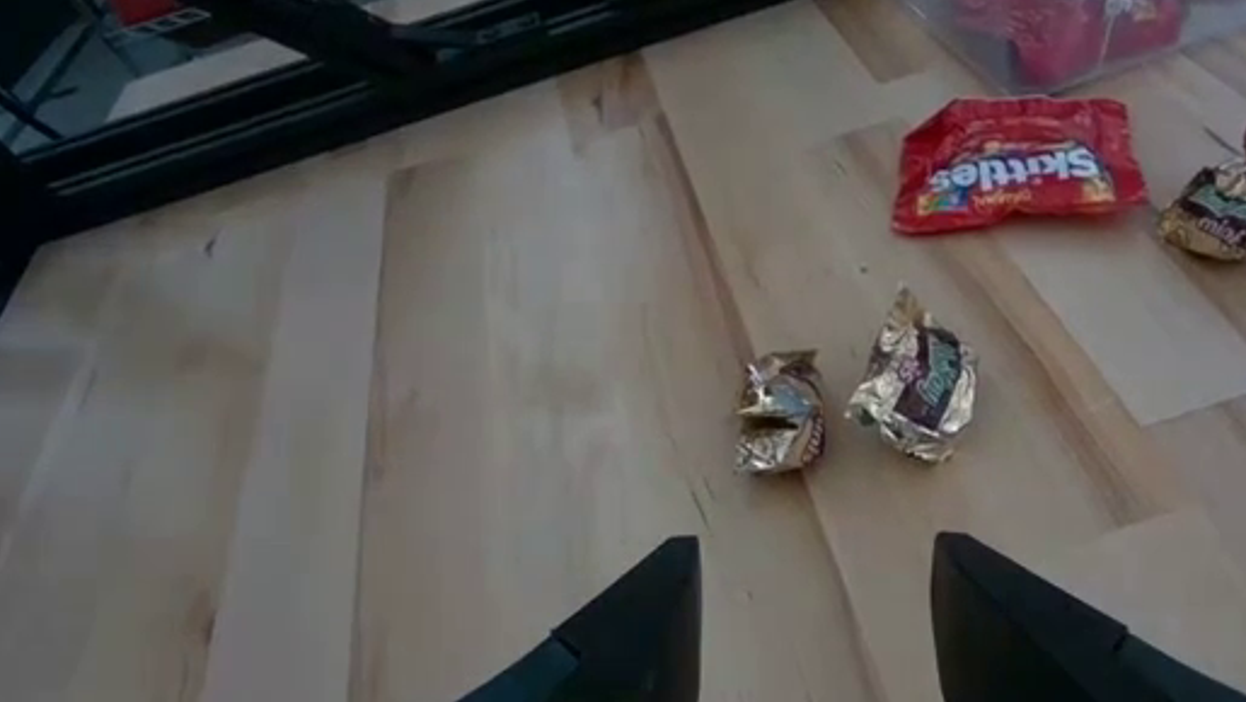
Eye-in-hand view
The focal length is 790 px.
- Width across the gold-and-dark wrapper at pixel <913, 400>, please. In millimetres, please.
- 32 millimetres
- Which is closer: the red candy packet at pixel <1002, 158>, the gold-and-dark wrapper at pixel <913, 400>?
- The gold-and-dark wrapper
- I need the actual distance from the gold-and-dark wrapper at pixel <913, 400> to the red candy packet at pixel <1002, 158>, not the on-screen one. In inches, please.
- 4.7 inches
